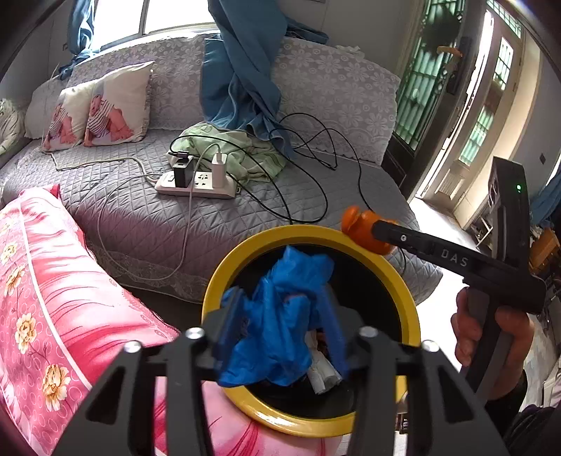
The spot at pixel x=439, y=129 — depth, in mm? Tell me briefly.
Maybe 641 mm.
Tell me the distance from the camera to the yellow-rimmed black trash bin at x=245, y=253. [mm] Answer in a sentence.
The camera is 262 mm from the yellow-rimmed black trash bin at x=245, y=253.
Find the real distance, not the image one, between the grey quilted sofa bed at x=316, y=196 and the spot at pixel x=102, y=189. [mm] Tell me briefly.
Around 593 mm.
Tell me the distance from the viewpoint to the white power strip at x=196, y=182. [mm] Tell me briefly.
Somewhere near 467 mm.
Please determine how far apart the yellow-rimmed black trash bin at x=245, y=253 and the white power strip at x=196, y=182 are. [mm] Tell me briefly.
Looks like 297 mm.
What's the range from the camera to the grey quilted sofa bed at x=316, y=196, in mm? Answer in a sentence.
I'd say 556 mm.
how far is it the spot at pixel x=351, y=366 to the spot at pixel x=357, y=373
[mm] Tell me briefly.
Straight line: 4 mm.
